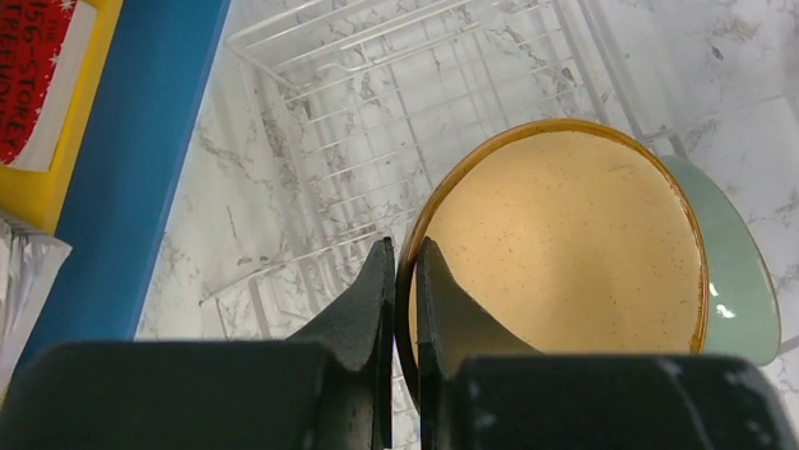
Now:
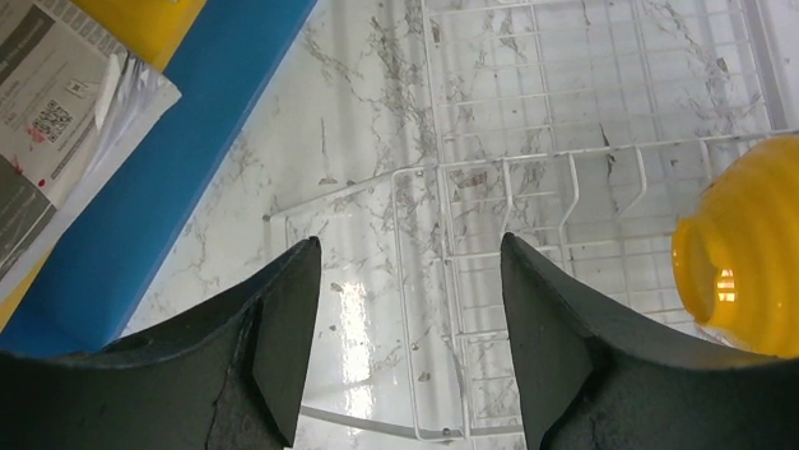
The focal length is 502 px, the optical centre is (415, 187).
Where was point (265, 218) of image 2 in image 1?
[200, 303]
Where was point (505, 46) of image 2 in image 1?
[368, 103]
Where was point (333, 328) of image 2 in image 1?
hidden
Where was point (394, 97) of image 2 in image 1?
[283, 173]
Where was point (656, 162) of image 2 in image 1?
hidden
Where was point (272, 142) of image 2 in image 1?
[191, 236]
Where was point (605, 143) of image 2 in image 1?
hidden
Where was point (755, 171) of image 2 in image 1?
hidden
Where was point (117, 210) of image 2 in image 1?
[80, 324]
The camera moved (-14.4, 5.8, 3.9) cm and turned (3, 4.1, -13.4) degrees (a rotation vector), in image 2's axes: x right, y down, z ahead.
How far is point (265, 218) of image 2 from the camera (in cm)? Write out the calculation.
In image 1: (200, 303)
Lens distortion: small
Without the rotation = (200, 303) rotated by (-3, -4.1, 13.4) degrees = (128, 275)
Parallax in x = 128 - 265 = -137 px
Pixels from centre = 128 - 415 = -287 px
Depth = (focal length · move right - pixels from centre · move ahead) / parallax = (502 · (-14.4) - (-287) · 3.9) / (-137) = (-7228.8 - (-1119.3)) / (-137) = -6109.5 / (-137) = 44.6 cm
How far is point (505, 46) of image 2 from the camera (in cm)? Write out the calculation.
In image 1: (368, 103)
Lens distortion: small
Without the rotation = (368, 103) rotated by (-3, -4.1, 13.4) degrees = (350, 116)
Parallax in x = 350 - 505 = -155 px
Pixels from centre = 350 - 415 = -65 px
Depth = (focal length · move right - pixels from centre · move ahead) / parallax = (502 · (-14.4) - (-65) · 3.9) / (-155) = (-7228.8 - (-253.5)) / (-155) = -6975.3 / (-155) = 45.0 cm
